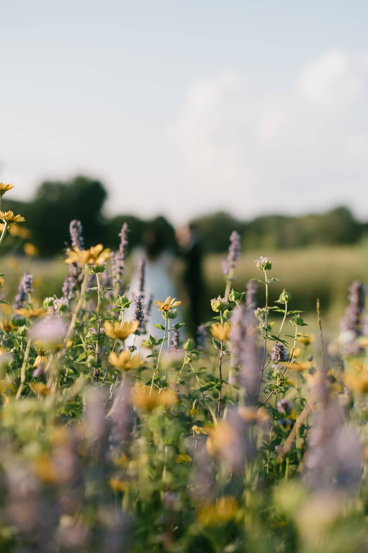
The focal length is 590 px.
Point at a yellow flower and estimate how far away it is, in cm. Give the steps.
Pixel: (152, 397)
Endpoints: (132, 397), (177, 398)
Size in pixels = √((177 − 132)² + (398 − 397)²) = 45 px
True size ≈ 6.2 cm
Depth = focal length × true size / size in pixels = 590 × 6.2 / 45 = 81.3 cm
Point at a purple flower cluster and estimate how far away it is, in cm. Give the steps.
Pixel: (245, 350)
Endpoints: (241, 304), (252, 402)
Size in pixels = √((252 − 241)² + (402 − 304)²) = 99 px
True size ≈ 13.8 cm
Depth = focal length × true size / size in pixels = 590 × 13.8 / 99 = 82.2 cm
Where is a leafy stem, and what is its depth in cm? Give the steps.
Pixel: (159, 352)
Endpoints: (149, 394), (166, 311)
Size in pixels = √((166 − 149)² + (394 − 311)²) = 85 px
True size ≈ 15.7 cm
Depth = focal length × true size / size in pixels = 590 × 15.7 / 85 = 109.0 cm
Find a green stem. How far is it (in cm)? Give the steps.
Pixel: (265, 338)
Endpoints: (255, 402), (265, 271)
Size in pixels = √((265 − 255)² + (402 − 271)²) = 131 px
True size ≈ 23.4 cm
Depth = focal length × true size / size in pixels = 590 × 23.4 / 131 = 105.4 cm
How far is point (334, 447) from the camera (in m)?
0.675
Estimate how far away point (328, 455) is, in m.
0.680
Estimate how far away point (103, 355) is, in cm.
112.9
